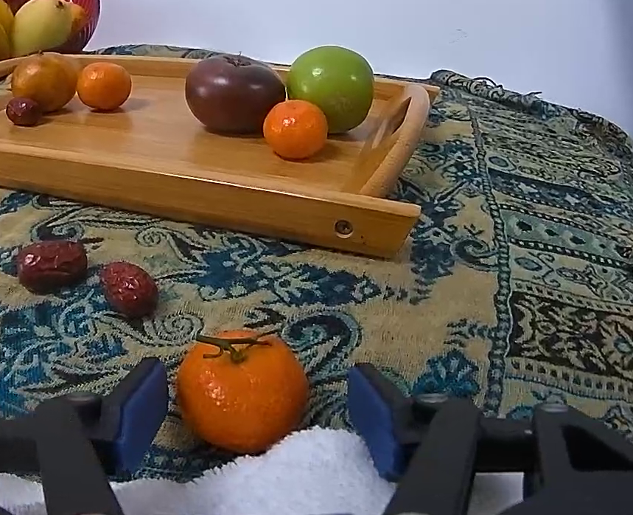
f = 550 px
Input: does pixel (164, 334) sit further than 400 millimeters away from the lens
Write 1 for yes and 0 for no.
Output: 0
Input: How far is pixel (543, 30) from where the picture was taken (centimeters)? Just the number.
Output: 65.2
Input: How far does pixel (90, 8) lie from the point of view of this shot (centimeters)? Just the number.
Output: 61.5
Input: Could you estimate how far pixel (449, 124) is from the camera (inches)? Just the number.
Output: 17.2
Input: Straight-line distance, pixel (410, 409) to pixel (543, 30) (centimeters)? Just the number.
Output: 70.7
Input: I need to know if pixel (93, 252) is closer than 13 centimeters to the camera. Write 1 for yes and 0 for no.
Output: 0
